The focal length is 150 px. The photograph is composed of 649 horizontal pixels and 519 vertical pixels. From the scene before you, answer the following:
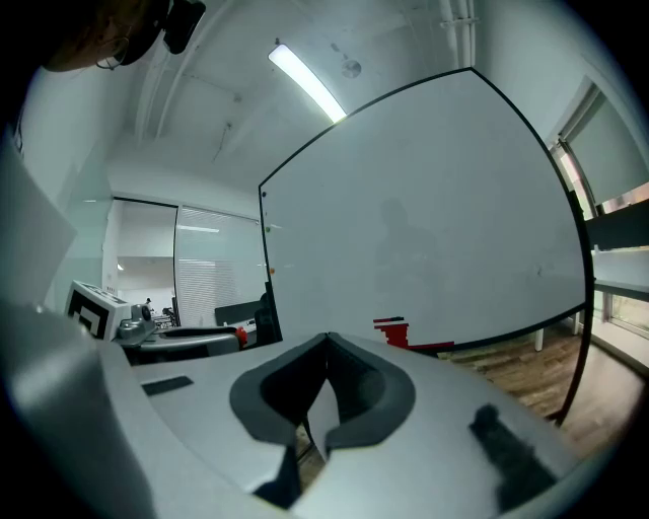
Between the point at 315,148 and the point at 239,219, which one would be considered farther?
the point at 239,219

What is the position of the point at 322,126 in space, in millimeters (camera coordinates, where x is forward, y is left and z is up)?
(2112, 62, 2245)

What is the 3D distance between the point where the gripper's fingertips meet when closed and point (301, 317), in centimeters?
55.1

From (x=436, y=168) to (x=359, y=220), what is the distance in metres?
0.276

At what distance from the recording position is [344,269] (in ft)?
1.646

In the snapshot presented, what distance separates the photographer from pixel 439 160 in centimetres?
32.9

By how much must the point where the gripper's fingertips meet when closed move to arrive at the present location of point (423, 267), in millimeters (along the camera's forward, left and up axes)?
(261, -264, 31)

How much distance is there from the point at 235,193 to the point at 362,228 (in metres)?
2.711

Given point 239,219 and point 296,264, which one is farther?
point 239,219

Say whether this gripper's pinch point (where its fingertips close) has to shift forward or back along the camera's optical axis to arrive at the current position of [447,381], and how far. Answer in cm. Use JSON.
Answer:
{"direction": "back", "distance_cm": 6.6}

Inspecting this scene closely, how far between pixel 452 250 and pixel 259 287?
7.755 feet

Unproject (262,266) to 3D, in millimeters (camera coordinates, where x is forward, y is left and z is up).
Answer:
(2347, 1036, -119)

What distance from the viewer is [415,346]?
36.7 cm

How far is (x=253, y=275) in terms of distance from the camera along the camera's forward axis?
217.0 centimetres

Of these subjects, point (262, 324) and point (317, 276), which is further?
point (262, 324)

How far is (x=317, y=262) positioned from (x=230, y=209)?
7.761 ft

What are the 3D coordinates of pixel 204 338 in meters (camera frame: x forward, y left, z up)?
(0.118, 0.121, -0.079)

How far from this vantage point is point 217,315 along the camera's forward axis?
62.88 inches

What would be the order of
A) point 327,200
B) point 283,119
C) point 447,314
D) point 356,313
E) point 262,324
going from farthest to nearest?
1. point 283,119
2. point 262,324
3. point 327,200
4. point 356,313
5. point 447,314

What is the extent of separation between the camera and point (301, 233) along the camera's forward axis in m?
0.611

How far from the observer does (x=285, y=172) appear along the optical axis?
0.687 meters

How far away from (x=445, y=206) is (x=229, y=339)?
20.02 inches

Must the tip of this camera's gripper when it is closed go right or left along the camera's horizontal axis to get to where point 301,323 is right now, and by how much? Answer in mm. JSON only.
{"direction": "left", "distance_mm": 98}

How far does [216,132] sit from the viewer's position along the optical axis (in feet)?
5.553

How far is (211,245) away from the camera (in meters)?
1.763

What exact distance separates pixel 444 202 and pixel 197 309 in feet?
7.416

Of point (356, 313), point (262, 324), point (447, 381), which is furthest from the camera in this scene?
point (262, 324)
